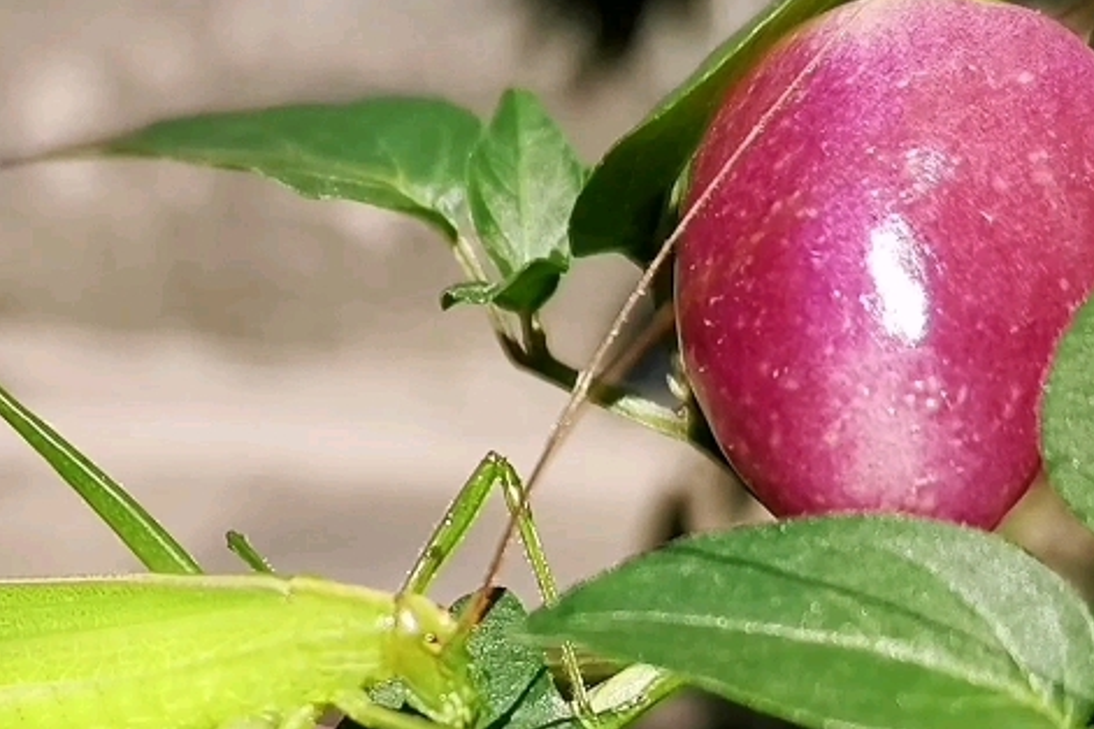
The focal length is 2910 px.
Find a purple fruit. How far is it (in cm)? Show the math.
Location: (902, 251)
Endpoints: (802, 514), (997, 5)
Apparent size = √((997 − 802)² + (514 − 5)²) = 545 px
Actual size ≈ 2.3 cm
Depth = focal length × actual size / apparent size = 2910 × 2.3 / 545 = 12.3 cm
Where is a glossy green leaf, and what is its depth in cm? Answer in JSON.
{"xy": [853, 630], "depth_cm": 10.8}
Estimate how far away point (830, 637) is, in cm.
10.7
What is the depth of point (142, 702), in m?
0.179
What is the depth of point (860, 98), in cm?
12.2
